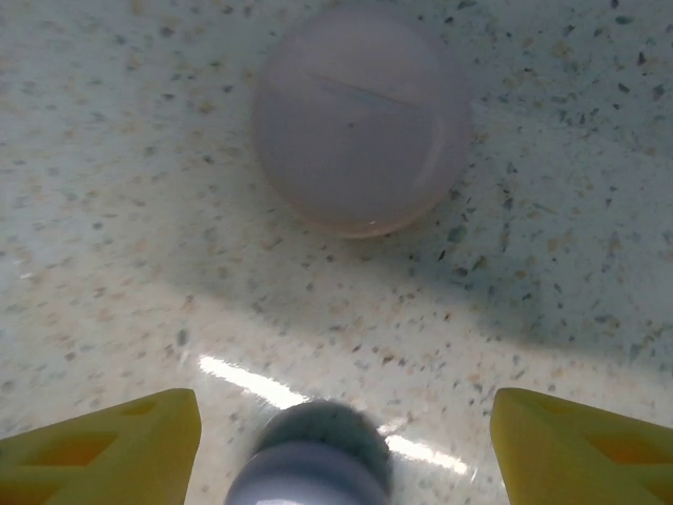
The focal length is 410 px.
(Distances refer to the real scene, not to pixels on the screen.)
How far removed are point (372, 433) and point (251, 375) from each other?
4.0 centimetres

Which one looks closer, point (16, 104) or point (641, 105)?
point (641, 105)

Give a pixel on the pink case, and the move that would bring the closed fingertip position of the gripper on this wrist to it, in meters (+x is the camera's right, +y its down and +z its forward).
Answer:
[363, 117], offset (0.004, -0.064, -0.007)

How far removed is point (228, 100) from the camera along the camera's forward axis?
108mm

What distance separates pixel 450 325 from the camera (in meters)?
0.111

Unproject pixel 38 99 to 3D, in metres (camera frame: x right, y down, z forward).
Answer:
(-0.086, -0.045, 0.116)

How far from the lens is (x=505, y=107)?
0.322 ft

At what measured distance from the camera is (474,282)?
4.24 inches

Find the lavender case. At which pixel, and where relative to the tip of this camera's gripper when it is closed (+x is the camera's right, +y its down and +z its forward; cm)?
[310, 467], offset (-0.9, 2.2, 1.6)

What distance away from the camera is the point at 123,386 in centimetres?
13.2

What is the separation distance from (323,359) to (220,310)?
0.109ft

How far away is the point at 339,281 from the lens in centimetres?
11.3

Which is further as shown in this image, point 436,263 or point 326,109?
point 436,263

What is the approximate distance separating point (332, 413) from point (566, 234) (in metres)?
0.081

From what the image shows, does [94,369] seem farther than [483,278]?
Yes

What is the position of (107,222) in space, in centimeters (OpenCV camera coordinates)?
(-6.8, -1.0, 12.1)

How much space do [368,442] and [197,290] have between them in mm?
68

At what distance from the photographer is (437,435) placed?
4.65 inches

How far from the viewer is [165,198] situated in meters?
0.116
